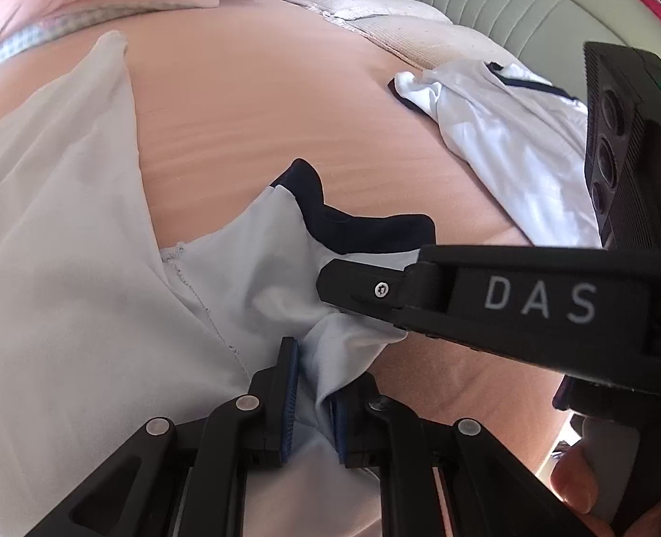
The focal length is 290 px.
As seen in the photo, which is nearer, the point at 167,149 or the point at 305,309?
the point at 305,309

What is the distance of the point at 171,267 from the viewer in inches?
4.65

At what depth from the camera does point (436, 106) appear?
0.279 meters

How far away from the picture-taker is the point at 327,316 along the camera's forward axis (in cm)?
11.4

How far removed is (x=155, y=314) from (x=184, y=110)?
0.533 ft

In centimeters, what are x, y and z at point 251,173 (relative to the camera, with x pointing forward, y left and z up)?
(16.1, 4.5, 5.5)

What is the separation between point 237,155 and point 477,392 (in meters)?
0.192

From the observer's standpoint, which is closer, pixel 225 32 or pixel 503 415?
pixel 503 415

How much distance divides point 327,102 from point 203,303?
0.202 meters

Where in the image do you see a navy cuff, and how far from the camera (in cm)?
[338, 232], 14.3 cm

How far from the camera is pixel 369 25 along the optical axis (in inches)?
18.18

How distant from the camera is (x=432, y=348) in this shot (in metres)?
0.136

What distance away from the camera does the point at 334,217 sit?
0.484 feet

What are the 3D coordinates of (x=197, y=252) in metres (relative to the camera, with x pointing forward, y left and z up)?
(0.124, 0.060, 0.007)

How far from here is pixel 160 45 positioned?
241 mm

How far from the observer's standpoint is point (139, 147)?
0.151 meters

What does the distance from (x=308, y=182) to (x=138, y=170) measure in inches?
3.93

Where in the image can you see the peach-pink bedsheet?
[245, 101]

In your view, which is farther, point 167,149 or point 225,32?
point 225,32
